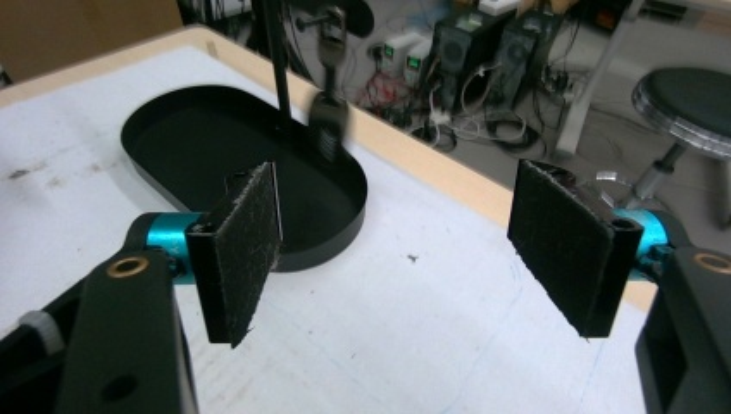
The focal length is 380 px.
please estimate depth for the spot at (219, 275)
76mm.

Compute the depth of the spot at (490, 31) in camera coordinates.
1431mm.

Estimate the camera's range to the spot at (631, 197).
1054mm.

